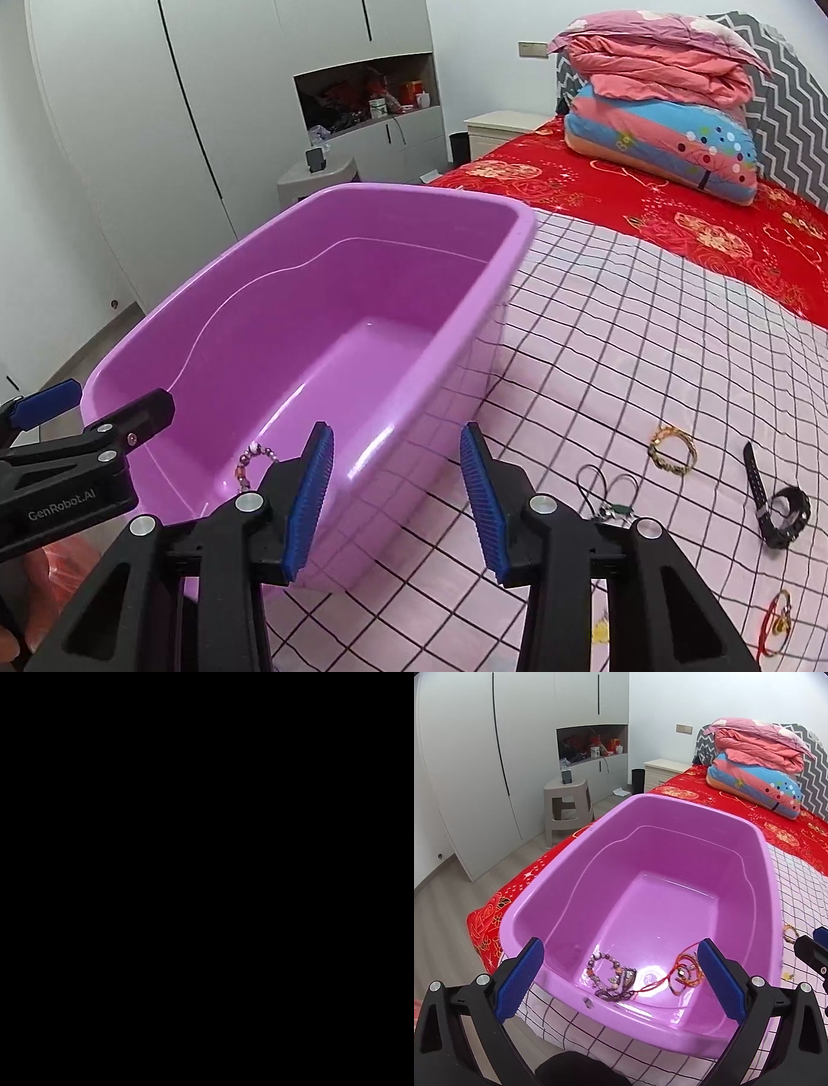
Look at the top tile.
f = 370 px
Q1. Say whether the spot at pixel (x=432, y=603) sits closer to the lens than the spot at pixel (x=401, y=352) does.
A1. yep

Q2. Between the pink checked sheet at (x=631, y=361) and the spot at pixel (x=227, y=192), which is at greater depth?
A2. The spot at pixel (x=227, y=192) is the more distant one.

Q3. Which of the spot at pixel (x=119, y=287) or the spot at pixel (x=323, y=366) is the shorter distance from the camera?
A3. the spot at pixel (x=323, y=366)

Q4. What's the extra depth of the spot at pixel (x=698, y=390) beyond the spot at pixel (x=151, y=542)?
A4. The spot at pixel (x=698, y=390) sits 0.285 metres further back.

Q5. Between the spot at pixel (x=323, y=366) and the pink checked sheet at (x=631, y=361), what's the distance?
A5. roughly 0.383 metres

